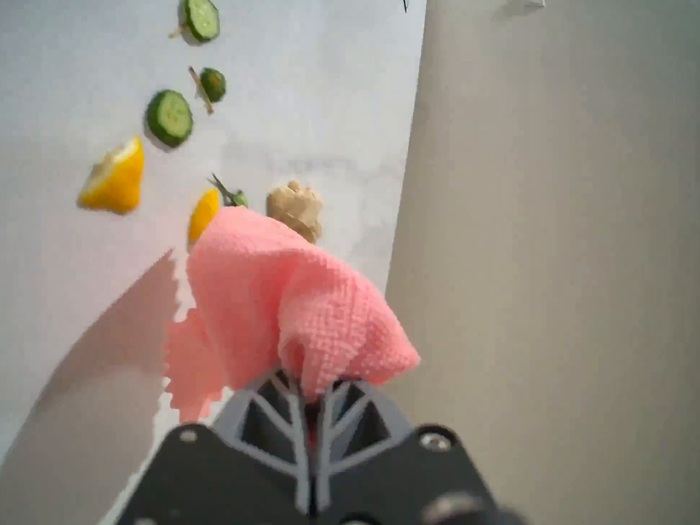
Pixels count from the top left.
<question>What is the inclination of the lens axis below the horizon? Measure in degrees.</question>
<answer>~16 deg</answer>
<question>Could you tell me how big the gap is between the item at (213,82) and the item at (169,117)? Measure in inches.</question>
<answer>~1 inch</answer>
